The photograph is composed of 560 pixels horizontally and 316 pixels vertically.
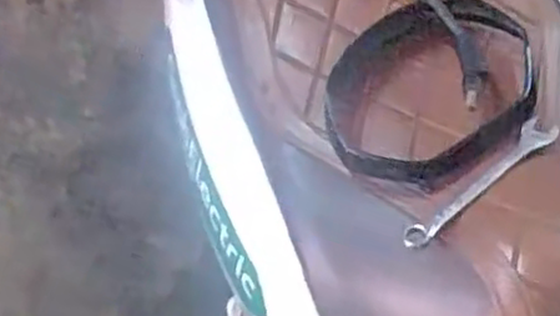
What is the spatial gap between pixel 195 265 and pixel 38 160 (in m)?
0.41

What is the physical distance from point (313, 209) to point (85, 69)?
1.14 m

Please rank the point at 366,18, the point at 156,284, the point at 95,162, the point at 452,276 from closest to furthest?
the point at 452,276 < the point at 366,18 < the point at 156,284 < the point at 95,162

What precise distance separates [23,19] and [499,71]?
134.9cm

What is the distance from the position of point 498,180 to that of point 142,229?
95.7 cm

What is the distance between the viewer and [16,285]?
59.07 inches

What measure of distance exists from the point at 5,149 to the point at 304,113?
107.7 cm

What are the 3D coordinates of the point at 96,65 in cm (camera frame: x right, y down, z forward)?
(-37.5, -18.8, 177.4)

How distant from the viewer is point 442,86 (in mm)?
714

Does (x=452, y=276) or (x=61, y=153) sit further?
(x=61, y=153)

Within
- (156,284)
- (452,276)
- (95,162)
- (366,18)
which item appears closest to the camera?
(452,276)

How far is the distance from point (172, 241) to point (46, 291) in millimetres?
236

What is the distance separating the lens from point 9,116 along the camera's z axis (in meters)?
1.71

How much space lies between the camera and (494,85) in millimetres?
694

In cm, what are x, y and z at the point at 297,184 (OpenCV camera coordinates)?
(1.6, 2.3, 73.4)

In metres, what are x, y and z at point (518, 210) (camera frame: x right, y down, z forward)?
(0.182, 0.040, 0.620)

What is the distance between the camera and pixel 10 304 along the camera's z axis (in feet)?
4.88

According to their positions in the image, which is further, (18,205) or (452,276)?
(18,205)

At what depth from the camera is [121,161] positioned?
161.4 centimetres

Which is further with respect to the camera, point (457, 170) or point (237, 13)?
point (237, 13)

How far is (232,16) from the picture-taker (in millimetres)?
773

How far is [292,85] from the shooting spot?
73.8 centimetres

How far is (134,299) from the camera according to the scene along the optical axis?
4.813ft
